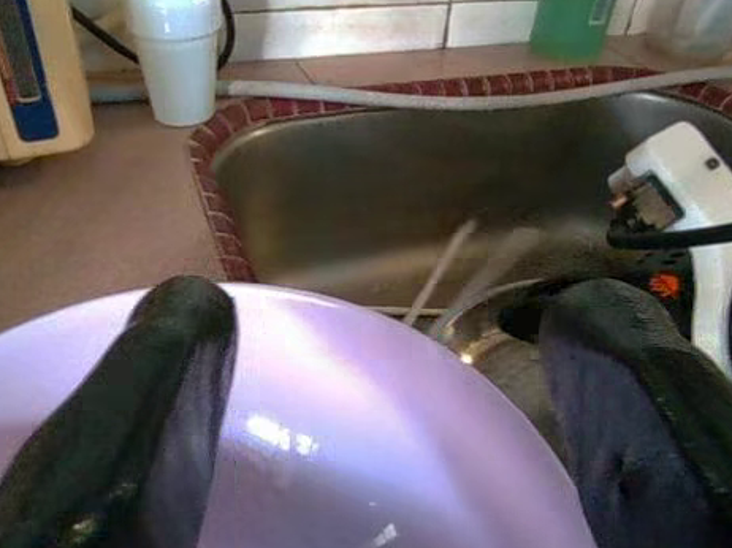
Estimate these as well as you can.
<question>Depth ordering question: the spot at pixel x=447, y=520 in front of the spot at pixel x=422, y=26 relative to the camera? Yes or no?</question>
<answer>Yes.</answer>
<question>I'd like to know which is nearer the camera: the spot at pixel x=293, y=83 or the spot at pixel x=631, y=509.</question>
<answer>Of the spot at pixel x=293, y=83 and the spot at pixel x=631, y=509, the one in front from the camera's view is the spot at pixel x=631, y=509.</answer>
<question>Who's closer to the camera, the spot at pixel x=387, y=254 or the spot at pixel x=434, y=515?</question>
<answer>In this photo, of the spot at pixel x=387, y=254 and the spot at pixel x=434, y=515, the one closer to the camera is the spot at pixel x=434, y=515.</answer>
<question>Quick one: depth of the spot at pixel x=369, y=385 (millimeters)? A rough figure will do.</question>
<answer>The depth of the spot at pixel x=369, y=385 is 166 mm.</answer>
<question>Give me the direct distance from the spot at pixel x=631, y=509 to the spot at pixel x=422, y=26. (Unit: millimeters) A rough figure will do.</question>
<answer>The spot at pixel x=422, y=26 lies at a distance from the spot at pixel x=631, y=509 of about 503 mm.</answer>
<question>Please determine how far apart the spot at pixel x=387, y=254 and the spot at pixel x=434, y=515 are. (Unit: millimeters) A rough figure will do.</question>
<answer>The distance of the spot at pixel x=387, y=254 from the spot at pixel x=434, y=515 is about 355 mm.</answer>
